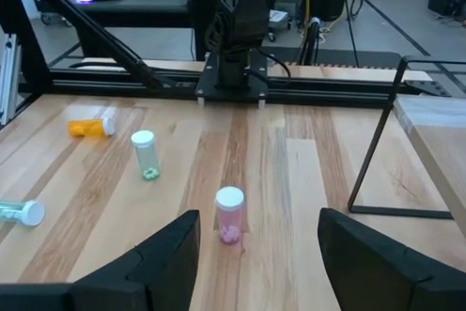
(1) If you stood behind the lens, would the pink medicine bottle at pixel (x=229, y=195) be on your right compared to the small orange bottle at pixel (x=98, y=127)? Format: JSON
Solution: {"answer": "yes"}
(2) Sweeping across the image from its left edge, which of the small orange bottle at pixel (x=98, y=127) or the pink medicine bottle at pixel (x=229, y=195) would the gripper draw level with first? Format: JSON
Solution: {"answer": "the small orange bottle"}
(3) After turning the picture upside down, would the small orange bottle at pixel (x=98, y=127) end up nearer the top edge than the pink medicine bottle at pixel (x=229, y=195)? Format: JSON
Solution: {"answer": "no"}
